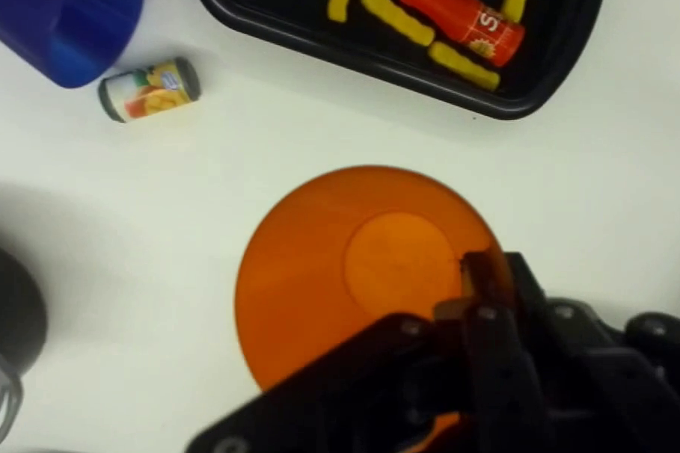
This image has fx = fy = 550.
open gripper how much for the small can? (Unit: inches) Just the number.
1.1
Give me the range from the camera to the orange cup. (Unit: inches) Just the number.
7.1
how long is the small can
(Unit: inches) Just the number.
2.3
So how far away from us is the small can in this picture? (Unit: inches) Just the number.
12.7
